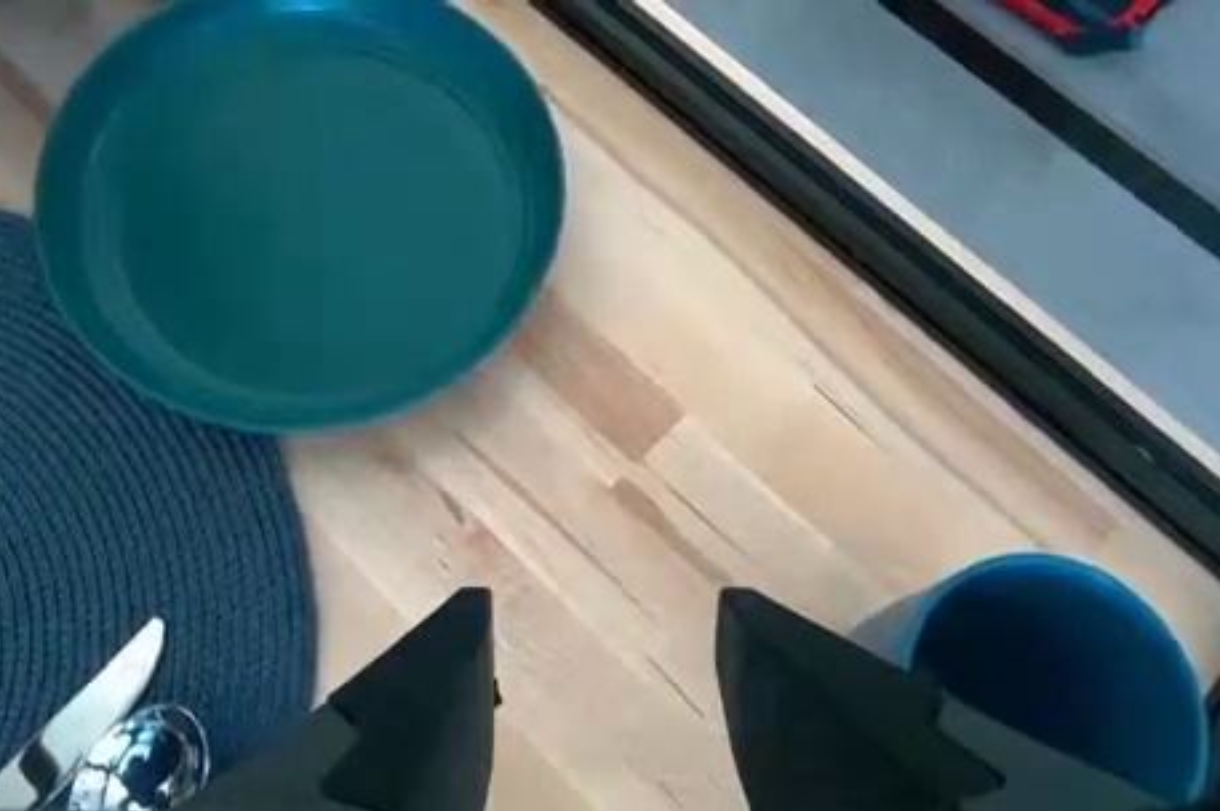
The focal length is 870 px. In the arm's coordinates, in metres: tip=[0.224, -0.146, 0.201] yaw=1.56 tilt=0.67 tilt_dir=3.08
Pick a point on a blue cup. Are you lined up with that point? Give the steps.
Blue cup: pixel (1031, 676)
Spot straight below the gripper: (537, 719)
Offset right in the image ≈ 0.159 m
Offset up in the image ≈ 0.012 m
Image right, in the arm's axes = (cos(yaw), sin(yaw)) = (cos(1.56), sin(1.56)) = (0.011, 1.000)
Image up, in the arm's axes = (-sin(yaw), cos(yaw)) = (-1.000, 0.011)
Move = offset right * image right + offset up * image up = 0.159 * (0.011, 1.000) + 0.012 * (-1.000, 0.011) = (-0.010, 0.159) m
Target = tip + move = (0.224, -0.146) + (-0.010, 0.159) = (0.214, 0.013) m
Length of the move = sqrt((-0.010)^2 + 0.159^2) = 0.159 m
Lined up (within 0.02 m)? 0.159 >= 0.02, so no
